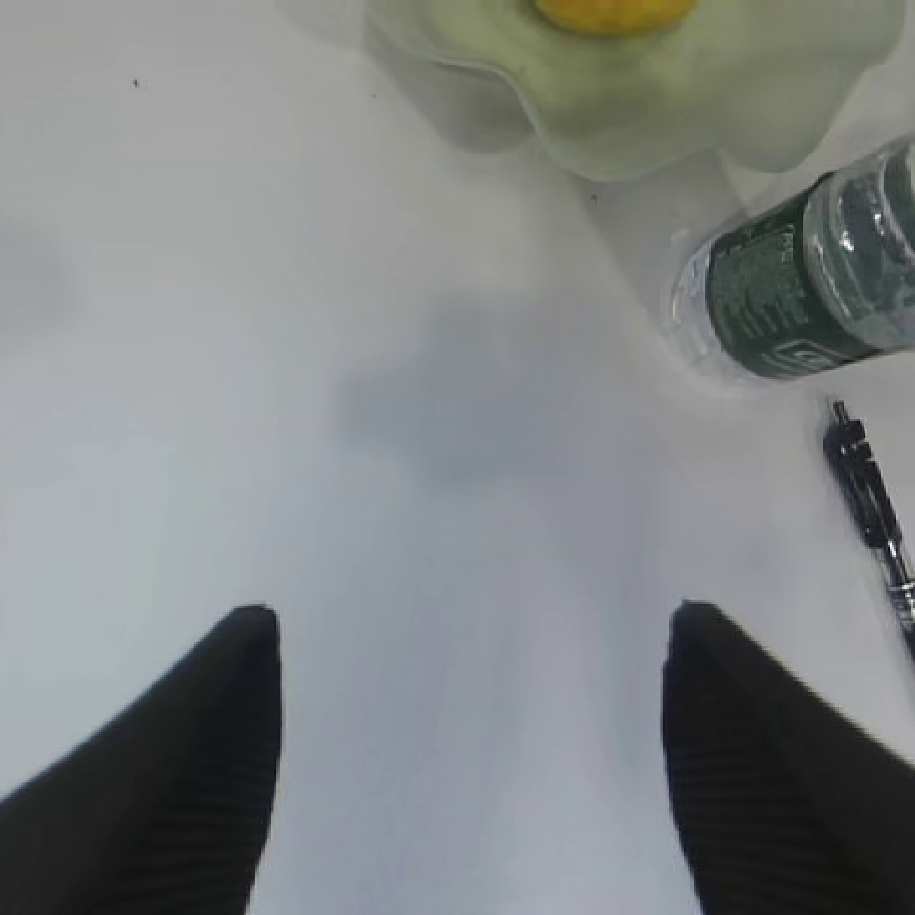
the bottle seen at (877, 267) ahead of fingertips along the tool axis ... 16.1 cm
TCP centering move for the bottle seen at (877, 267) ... 11.3 cm right, 2.0 cm up
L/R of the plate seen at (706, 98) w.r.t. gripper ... Right
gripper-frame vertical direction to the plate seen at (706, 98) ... Up
